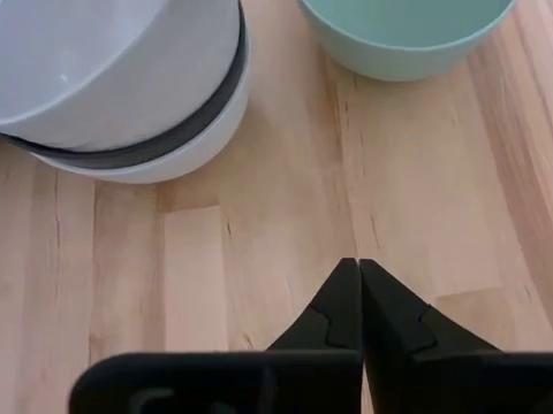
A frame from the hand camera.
- How far in the gripper's pointing direction does the white bowl at (x=142, y=51) lie beyond the fingertips?
- Roughly 0.076 m ahead of the tips.
- For the next grasp on the white bowl at (x=142, y=51), shift left or shift right?
- Should be left.
- How far left or right should I steer the arm to line up with the mint green bowl at (x=370, y=24)?
- 0.022 m right.
- Going by the picture from the wrist, should the gripper shift up or shift down to point at the white bowl at (x=142, y=51)?
- Up, toward the white bowl at (x=142, y=51).
- How much does the wrist need to advance for the fingertips to be even with the mint green bowl at (x=370, y=24)?
- Around 0.228 m forward.
